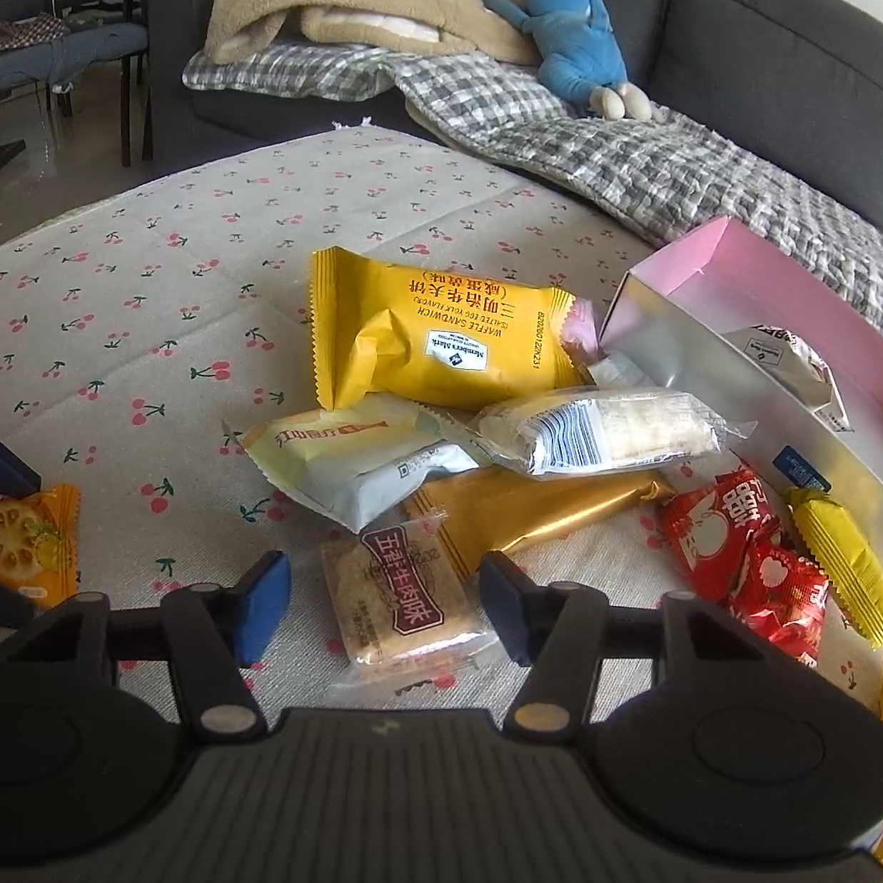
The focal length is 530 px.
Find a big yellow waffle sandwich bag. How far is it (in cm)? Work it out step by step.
Position in the image: (439, 337)
Endpoints: (443, 405), (444, 272)
Size in pixels = √((444 − 443)² + (405 − 272)²) = 133 px
Actual size ≈ 5.2 cm
Distance = focal length × actual size / size in pixels = 530 × 5.2 / 133 = 20.7 cm
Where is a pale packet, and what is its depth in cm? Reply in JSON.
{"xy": [353, 452], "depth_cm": 17.0}
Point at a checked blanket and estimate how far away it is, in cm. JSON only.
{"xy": [603, 141], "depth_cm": 41.2}
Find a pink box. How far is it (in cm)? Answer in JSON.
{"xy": [767, 291], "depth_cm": 31.4}
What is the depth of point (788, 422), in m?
0.19
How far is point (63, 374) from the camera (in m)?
0.21
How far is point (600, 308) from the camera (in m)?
0.30
